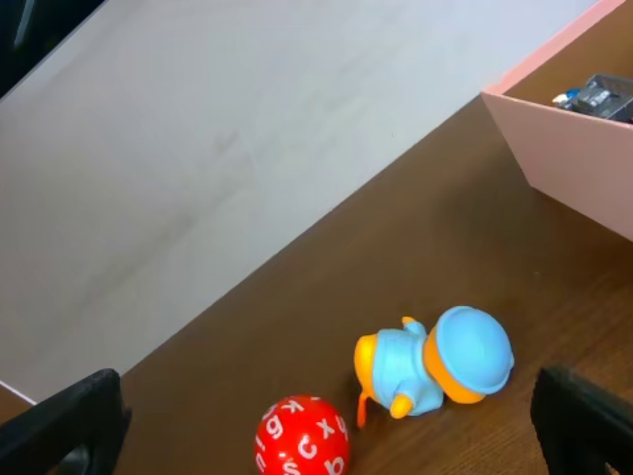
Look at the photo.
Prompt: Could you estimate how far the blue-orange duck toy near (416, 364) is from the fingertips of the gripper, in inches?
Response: 7.7 inches.

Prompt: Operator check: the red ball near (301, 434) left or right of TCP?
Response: Left.

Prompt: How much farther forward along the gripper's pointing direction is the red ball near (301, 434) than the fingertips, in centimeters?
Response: 11.4 centimeters.

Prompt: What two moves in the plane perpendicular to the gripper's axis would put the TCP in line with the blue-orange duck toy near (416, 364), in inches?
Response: Right 2.1 inches, down 4.8 inches.

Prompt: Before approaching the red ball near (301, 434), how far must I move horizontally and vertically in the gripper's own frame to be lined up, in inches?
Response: Left 0.8 inches, down 6.1 inches.

